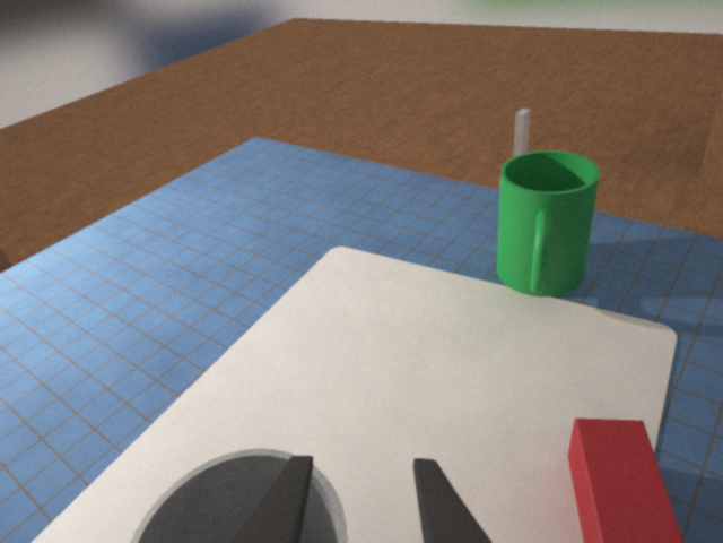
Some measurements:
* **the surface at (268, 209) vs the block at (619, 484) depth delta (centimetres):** 33.1
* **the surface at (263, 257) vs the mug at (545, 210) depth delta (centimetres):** 14.3
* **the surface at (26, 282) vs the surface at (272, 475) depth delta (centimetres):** 30.8
